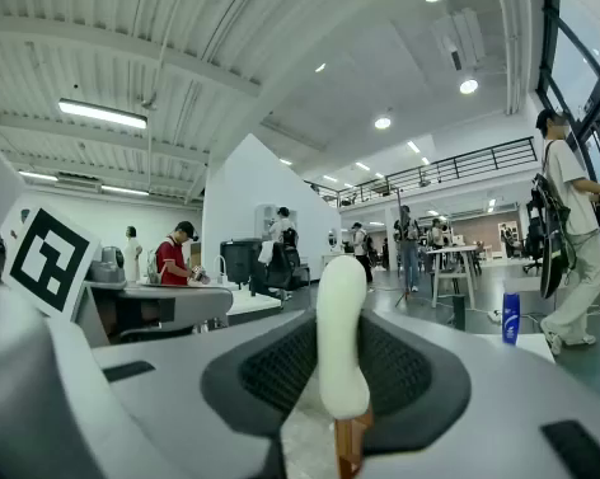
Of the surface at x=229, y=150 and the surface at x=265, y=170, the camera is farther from the surface at x=265, y=170.
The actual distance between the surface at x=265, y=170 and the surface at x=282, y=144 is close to 4.65 m.
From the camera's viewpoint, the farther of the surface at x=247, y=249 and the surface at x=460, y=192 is the surface at x=460, y=192.
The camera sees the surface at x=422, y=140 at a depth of 5.80 m.
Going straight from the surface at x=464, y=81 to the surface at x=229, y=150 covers 6.24 m.
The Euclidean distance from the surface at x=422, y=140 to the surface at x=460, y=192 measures 2.77 m.
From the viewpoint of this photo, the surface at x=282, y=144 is 7.95 m away.
